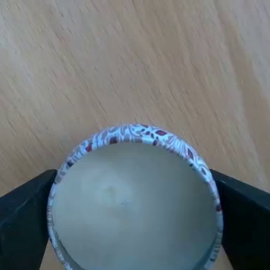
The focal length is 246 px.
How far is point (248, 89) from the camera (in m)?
0.104
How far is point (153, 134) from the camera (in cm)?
7.5
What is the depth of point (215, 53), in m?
0.101
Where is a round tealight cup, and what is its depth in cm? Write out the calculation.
Location: (134, 201)
Opposite edges: (48, 198), (218, 198)
Size in the image = 218 - 48 = 170 px
Real size ≈ 5.5 cm
Distance from the camera = focal length · real size / size in the image = 246 · 5.5 / 170 = 8.0 cm
